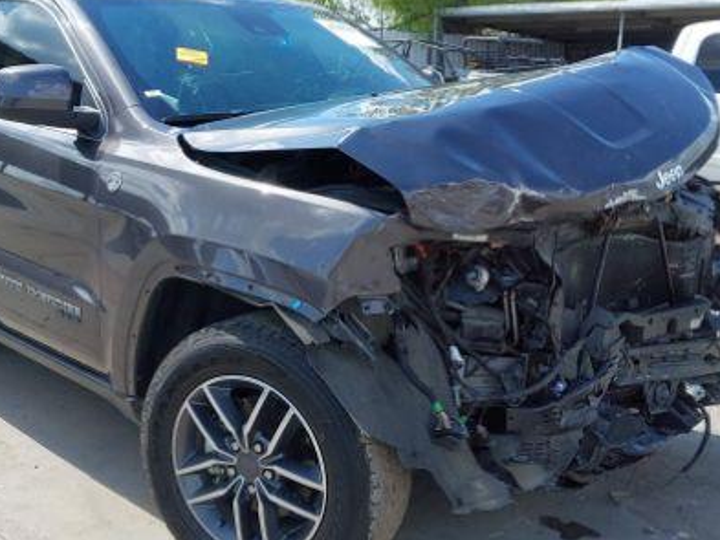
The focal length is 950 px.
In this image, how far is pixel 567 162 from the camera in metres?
2.80

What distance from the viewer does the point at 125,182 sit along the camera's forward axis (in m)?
3.11

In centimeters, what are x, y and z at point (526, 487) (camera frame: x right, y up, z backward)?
(47, -61, -272)

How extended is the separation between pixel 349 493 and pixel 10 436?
2109 millimetres

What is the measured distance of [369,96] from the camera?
12.2 ft

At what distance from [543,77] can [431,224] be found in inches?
39.6

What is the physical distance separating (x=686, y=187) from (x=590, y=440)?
135 centimetres

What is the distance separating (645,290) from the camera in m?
3.40

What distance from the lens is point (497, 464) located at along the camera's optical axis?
271 centimetres

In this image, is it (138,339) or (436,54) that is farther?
(436,54)

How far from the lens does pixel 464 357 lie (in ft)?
9.01

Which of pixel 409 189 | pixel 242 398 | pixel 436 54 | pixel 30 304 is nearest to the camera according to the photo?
pixel 409 189

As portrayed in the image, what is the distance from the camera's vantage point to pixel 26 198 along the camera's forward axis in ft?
11.7

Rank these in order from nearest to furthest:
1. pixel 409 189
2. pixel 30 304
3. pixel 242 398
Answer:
pixel 409 189 → pixel 242 398 → pixel 30 304

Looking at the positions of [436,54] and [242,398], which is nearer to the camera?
[242,398]

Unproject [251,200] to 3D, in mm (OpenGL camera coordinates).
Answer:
(-312, 201, -2724)

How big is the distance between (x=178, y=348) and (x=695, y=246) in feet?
6.12

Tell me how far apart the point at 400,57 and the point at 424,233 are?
223 centimetres

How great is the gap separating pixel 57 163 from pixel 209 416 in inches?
44.9

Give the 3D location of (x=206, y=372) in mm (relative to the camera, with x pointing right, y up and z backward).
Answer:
(-471, -313, -2896)

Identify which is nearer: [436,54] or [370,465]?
[370,465]

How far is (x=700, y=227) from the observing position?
3.47m

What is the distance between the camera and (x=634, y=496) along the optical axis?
3747 mm
